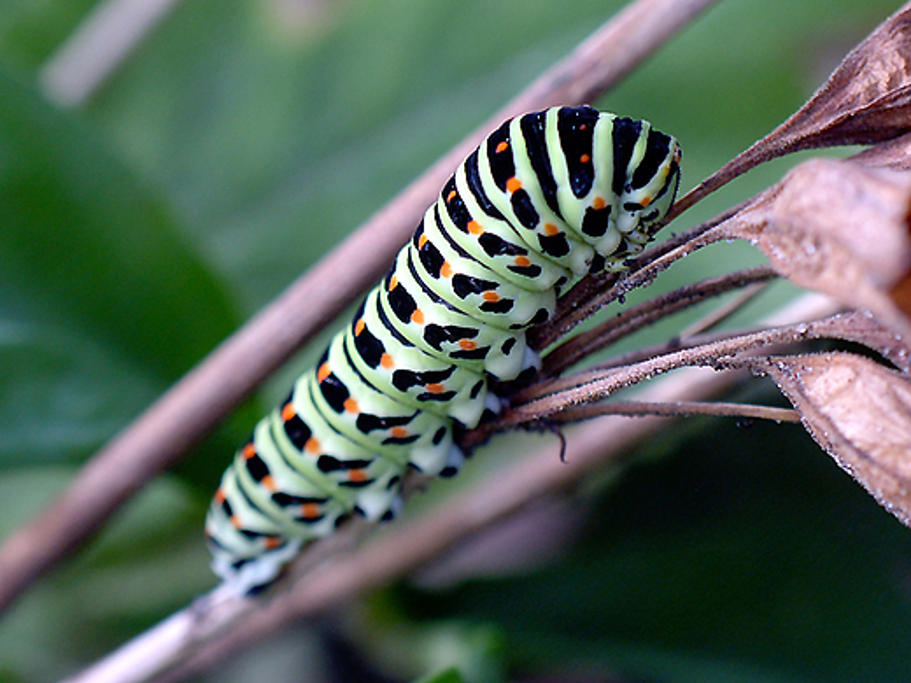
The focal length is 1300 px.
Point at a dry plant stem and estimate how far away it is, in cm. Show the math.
Position in the image: (654, 366)
Edge pixels: (482, 429), (857, 314)
Span in pixels = √((857 - 482)² + (429 - 314)²) = 392 px
Physical span ≈ 2.4 cm
Depth = focal length × physical span / span in pixels = 1300 × 2.4 / 392 = 8.0 cm
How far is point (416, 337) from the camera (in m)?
0.092
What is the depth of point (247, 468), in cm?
10.8
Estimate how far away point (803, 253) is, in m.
0.067
